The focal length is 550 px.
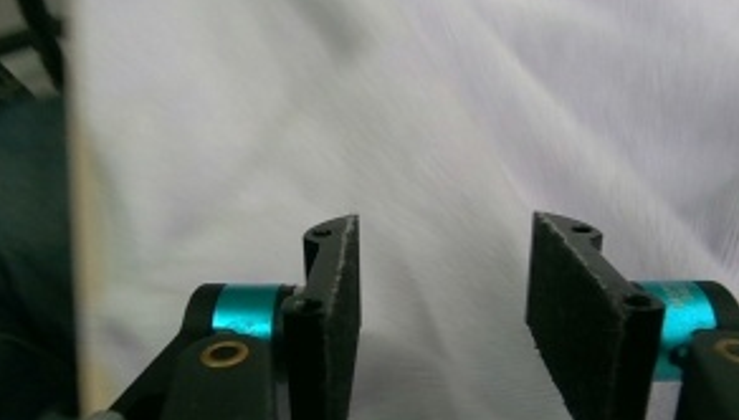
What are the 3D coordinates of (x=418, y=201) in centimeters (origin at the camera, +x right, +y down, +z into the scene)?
(1.5, -0.2, 16.1)

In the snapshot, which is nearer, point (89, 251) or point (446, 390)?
point (446, 390)

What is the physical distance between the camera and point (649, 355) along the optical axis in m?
0.070

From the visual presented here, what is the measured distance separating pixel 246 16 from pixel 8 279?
20.8 centimetres

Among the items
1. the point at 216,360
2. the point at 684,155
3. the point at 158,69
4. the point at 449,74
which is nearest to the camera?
the point at 216,360

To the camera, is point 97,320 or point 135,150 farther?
point 135,150

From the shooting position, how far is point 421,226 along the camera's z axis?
156 millimetres

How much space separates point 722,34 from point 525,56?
65mm

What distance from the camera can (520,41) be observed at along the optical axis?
0.625 feet

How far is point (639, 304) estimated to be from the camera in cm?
7.2

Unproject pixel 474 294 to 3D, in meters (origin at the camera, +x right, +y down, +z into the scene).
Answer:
(0.028, 0.022, 0.142)

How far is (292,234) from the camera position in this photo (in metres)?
0.163

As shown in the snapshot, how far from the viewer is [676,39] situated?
181 mm

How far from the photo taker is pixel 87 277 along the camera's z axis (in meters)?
0.167

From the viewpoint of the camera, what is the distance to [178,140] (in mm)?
193

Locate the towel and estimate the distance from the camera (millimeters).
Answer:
[639,89], 171 millimeters

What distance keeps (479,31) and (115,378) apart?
0.158 metres

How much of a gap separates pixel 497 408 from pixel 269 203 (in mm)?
90
